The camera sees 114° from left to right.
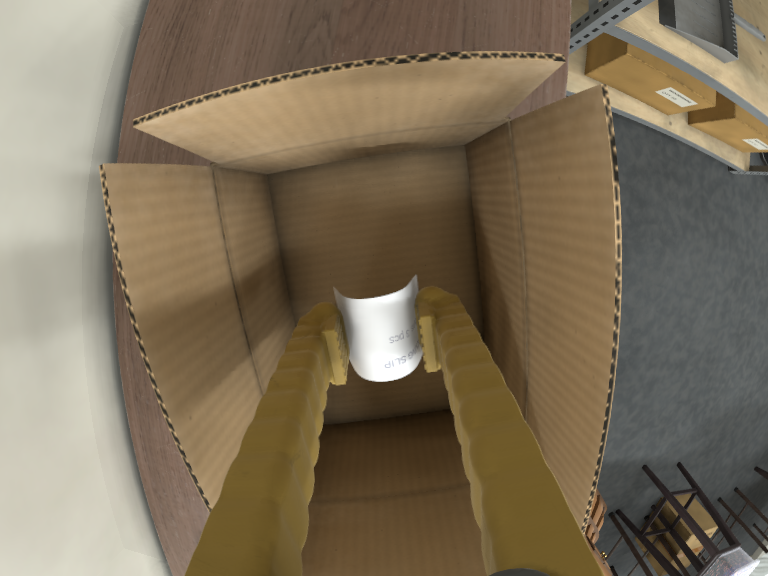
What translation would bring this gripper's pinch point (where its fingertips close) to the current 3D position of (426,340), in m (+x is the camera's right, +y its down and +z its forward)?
(0.024, 0.002, -0.035)

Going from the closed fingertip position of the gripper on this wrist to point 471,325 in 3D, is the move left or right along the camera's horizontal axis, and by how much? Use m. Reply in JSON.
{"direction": "right", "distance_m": 0.043}

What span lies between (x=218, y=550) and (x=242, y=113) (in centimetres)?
15.2

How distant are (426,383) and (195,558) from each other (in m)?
0.332

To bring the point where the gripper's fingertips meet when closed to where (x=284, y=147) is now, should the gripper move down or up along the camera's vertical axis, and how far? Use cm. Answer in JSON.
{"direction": "up", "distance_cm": 10.6}

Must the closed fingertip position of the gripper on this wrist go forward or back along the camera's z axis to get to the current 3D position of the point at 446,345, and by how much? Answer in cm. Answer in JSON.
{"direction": "back", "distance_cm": 7.0}

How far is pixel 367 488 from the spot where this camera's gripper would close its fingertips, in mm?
150

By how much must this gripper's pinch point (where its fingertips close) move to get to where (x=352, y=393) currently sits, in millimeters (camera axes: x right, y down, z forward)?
(-31, 82, 149)

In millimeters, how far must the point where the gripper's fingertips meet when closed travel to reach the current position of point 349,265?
129

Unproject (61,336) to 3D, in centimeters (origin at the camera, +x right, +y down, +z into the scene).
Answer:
(-32.2, 4.8, 28.7)

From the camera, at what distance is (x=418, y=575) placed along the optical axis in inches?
7.92

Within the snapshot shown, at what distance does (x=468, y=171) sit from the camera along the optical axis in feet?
1.081

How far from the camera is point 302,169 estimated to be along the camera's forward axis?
328 mm

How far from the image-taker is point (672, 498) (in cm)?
119.4

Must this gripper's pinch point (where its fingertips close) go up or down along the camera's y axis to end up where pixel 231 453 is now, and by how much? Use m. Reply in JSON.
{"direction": "down", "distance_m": 0.069}

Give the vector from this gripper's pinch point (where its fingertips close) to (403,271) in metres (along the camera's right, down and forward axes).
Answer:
(0.019, -0.040, 0.119)

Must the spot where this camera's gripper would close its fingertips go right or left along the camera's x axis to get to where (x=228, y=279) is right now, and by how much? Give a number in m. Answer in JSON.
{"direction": "left", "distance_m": 0.093}

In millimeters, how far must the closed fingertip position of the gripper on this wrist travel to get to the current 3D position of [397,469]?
150

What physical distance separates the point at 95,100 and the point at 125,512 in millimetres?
522

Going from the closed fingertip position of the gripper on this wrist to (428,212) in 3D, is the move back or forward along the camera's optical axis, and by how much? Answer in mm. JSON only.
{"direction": "forward", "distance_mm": 107}
